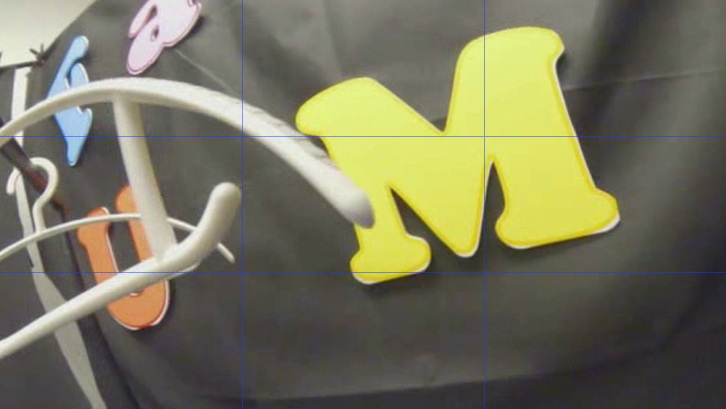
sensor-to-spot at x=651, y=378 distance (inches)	15.9
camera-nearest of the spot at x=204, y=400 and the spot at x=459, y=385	spot at x=459, y=385
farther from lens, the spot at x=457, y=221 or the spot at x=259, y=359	spot at x=259, y=359
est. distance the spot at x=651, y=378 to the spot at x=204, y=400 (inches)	30.0
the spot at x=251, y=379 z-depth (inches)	24.7
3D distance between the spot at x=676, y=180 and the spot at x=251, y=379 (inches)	27.7
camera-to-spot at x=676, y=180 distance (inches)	15.4
